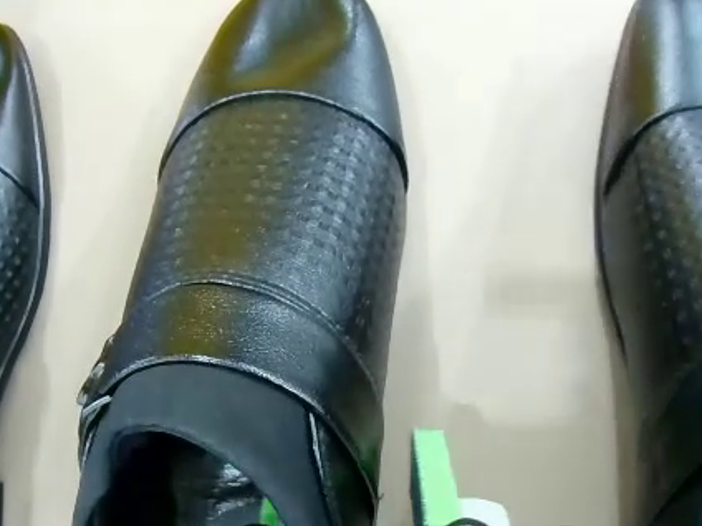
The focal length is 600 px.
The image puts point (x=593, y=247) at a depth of 7.8 inches.
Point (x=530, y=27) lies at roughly 8.5 inches from the camera.
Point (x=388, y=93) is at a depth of 7.5 inches.
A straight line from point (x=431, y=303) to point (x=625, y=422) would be 3.1 inches long.
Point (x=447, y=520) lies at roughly 4.0 inches from the camera.
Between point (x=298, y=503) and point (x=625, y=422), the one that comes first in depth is point (x=298, y=503).
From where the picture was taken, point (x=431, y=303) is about 7.9 inches away.
